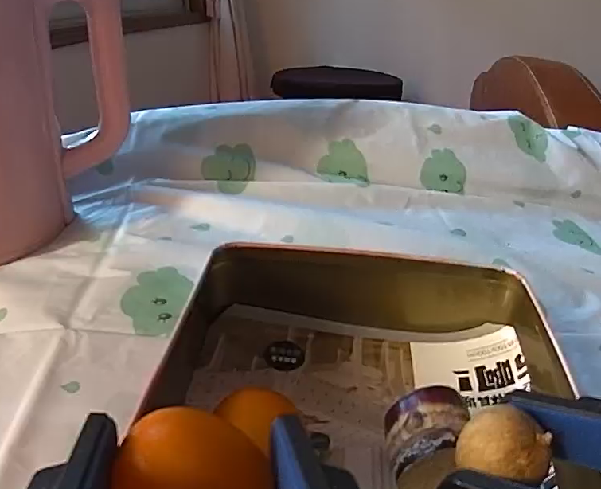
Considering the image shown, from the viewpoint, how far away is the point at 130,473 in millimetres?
93

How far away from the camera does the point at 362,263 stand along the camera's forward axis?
22.6cm

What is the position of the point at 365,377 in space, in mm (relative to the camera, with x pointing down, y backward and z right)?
(59, -215, 31)

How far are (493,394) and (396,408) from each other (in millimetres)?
66

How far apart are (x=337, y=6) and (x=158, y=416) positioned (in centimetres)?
261.1

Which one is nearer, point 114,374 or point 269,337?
point 114,374

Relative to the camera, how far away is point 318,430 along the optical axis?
7.31 inches

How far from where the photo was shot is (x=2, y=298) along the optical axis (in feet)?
0.823

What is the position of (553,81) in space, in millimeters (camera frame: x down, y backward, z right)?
(-530, -1353, 832)

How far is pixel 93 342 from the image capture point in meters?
0.220

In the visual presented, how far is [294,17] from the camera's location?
2.431 meters

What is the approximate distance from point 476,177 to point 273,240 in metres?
0.215

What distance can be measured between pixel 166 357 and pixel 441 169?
13.29 inches

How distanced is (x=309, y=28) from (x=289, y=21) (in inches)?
4.41

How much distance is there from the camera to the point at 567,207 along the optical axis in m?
0.426

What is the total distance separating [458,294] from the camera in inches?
8.96

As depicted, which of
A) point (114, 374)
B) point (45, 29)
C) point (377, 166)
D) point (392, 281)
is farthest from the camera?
point (377, 166)

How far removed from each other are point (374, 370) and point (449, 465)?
0.252 feet

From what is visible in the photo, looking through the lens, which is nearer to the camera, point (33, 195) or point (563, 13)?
point (33, 195)

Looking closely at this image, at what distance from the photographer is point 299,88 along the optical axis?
207.2 cm

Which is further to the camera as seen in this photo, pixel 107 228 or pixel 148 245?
pixel 107 228

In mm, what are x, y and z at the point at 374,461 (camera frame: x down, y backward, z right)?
(81, -173, 31)

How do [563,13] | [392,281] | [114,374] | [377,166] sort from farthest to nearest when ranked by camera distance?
[563,13]
[377,166]
[392,281]
[114,374]
